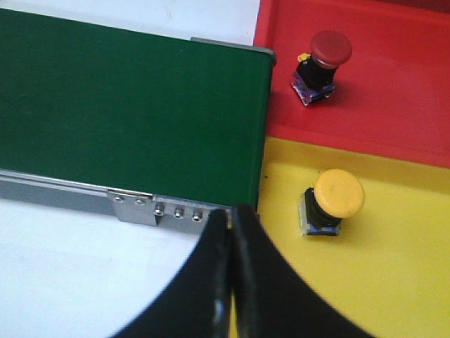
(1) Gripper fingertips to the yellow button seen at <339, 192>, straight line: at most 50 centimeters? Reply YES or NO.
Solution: YES.
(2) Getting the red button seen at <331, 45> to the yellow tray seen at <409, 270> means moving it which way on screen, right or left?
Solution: Right.
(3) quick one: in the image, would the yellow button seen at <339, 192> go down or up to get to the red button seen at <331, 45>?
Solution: Up.
